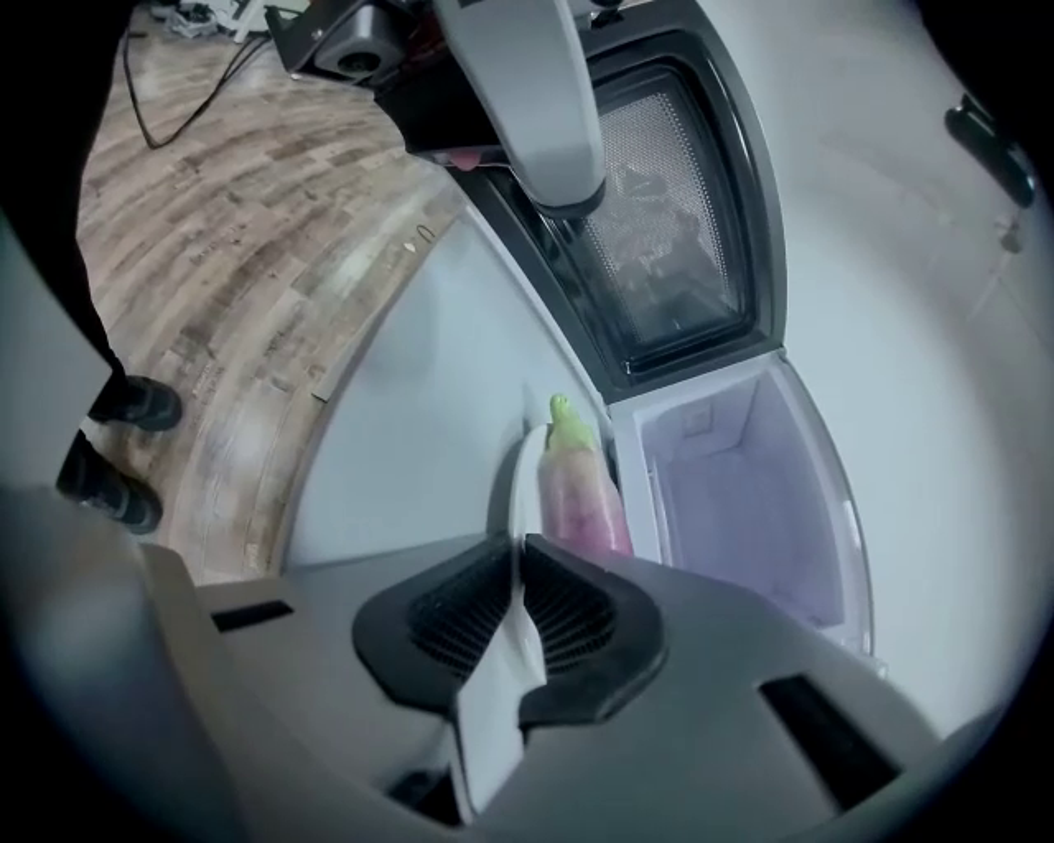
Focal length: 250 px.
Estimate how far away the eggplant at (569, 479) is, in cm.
14.1
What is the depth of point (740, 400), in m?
0.284
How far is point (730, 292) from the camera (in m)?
0.194
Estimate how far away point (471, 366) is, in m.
0.138
